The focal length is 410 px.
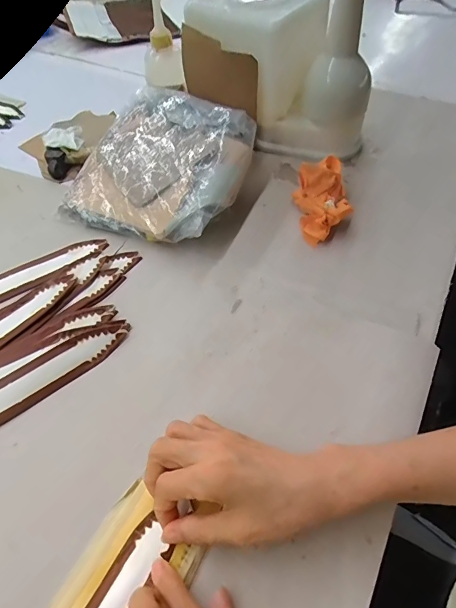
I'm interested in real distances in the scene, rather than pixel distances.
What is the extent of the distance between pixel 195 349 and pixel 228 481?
160 mm

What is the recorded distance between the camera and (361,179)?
0.534 meters

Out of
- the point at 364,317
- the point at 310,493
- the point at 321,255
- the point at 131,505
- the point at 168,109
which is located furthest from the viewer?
the point at 168,109

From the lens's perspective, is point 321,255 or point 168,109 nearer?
point 321,255

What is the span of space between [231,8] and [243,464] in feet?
1.770

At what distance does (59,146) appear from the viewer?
58.5 cm

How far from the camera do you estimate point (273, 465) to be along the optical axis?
0.270 meters

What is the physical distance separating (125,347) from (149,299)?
6.3 cm

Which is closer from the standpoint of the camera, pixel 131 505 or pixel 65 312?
pixel 131 505

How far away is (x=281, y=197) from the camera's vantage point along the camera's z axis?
0.531m

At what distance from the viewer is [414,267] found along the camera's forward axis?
43.5cm

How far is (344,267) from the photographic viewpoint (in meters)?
0.456

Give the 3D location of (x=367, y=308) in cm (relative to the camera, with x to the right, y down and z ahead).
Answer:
(14.1, 0.4, 41.0)

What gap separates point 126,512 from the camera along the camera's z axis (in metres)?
0.314

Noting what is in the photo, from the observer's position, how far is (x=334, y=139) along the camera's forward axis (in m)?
0.564

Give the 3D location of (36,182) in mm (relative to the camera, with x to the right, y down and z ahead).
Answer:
(-273, -172, 578)

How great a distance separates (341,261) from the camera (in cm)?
46.1

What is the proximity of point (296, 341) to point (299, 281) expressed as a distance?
2.86 inches

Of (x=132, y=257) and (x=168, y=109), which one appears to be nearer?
(x=132, y=257)

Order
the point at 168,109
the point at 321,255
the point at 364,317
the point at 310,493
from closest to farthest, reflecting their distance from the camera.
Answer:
the point at 310,493, the point at 364,317, the point at 321,255, the point at 168,109

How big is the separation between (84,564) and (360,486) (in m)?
0.204

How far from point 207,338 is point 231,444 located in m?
0.141

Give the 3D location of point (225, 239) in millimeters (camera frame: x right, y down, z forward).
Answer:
(-3, -78, 491)
